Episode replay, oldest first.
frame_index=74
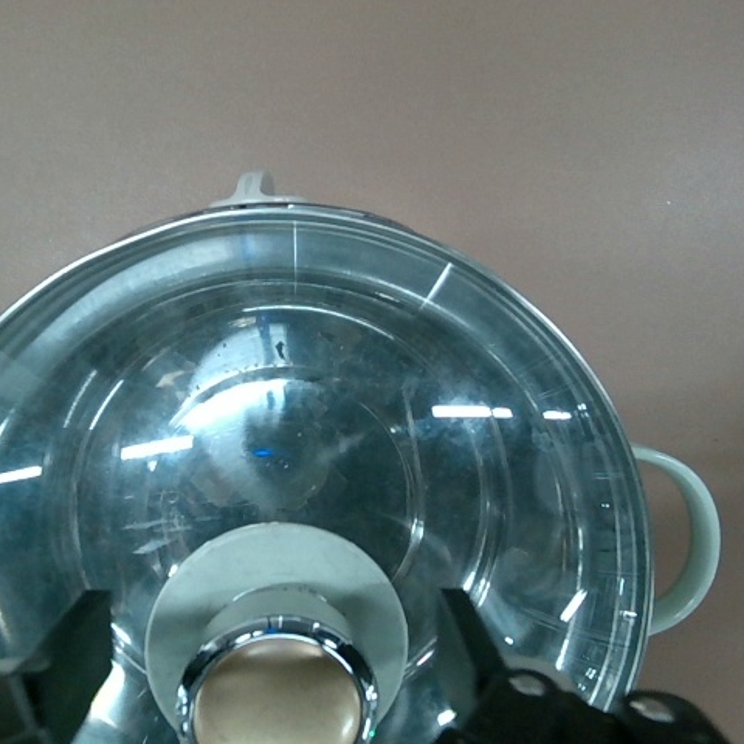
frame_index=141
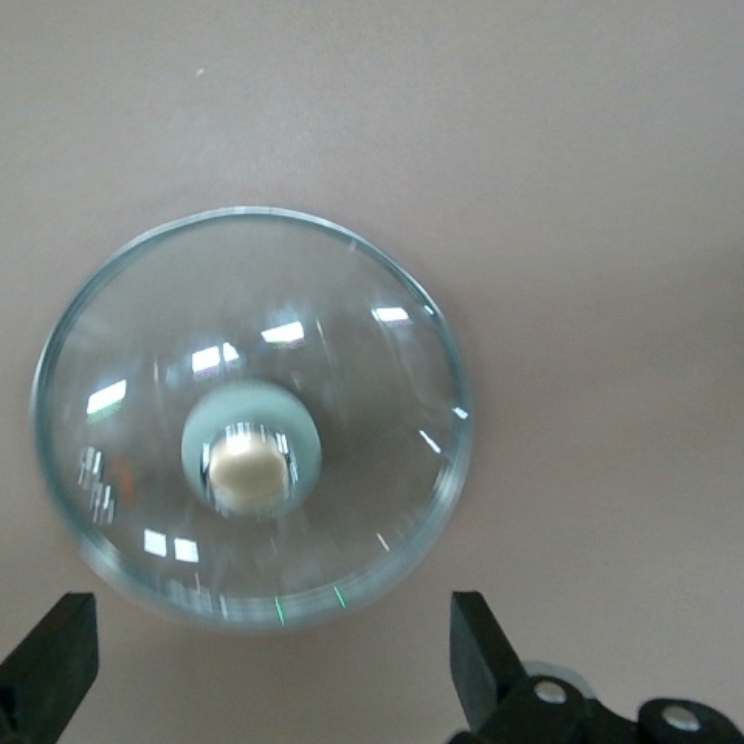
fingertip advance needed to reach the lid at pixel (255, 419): 156 millimeters
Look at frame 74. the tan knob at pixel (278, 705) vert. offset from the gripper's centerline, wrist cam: down 12 millimeters
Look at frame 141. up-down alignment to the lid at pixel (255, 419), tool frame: up 27 millimeters
